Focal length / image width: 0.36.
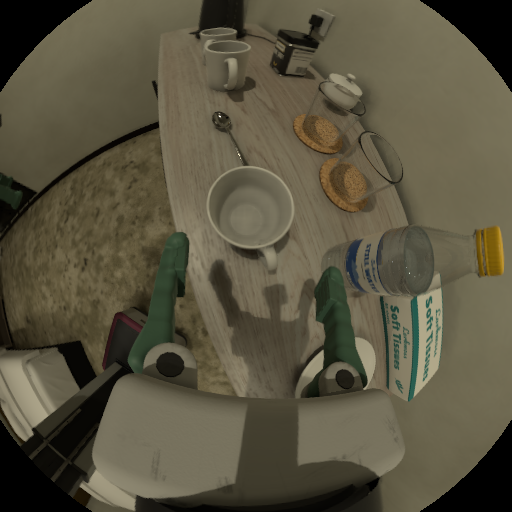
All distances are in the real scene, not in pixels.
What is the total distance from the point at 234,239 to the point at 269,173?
0.274 ft

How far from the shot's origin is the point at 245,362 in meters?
0.216

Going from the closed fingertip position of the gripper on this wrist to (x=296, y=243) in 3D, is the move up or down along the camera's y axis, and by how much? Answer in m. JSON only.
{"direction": "up", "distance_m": 0.024}

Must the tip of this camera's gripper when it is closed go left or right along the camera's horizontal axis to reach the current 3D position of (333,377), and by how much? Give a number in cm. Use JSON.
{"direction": "right", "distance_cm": 2.9}

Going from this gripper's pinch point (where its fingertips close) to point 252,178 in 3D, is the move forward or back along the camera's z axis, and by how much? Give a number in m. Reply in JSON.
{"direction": "forward", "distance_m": 0.059}

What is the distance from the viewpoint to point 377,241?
5.49 inches

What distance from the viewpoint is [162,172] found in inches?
39.47

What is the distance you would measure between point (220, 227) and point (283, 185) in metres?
0.083

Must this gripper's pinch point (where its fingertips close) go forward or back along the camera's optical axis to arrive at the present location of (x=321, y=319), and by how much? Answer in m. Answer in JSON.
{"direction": "back", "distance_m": 0.025}

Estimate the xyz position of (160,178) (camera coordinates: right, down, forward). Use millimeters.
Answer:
(-616, -500, 998)

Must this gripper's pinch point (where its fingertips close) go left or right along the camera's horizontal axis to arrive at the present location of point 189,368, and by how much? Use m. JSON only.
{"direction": "left", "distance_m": 0.022}

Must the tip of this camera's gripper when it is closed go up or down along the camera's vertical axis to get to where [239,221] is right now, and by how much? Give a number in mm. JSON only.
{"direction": "up", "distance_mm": 50}

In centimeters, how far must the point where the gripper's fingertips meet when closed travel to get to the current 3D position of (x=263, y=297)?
10.3

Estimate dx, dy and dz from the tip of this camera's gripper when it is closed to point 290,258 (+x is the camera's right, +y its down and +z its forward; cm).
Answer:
(4.5, -0.4, 10.2)

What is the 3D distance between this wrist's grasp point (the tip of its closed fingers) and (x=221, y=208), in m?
0.105

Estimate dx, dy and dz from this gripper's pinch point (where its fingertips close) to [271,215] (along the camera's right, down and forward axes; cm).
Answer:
(1.8, -5.7, 8.4)

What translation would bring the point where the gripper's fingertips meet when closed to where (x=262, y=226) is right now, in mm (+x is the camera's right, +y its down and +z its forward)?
(7, -44, 91)

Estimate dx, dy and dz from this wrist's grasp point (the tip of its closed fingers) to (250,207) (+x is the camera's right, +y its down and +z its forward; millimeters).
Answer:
(-8, -69, 93)

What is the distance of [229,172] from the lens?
0.172 metres

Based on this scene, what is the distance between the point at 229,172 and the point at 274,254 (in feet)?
0.312
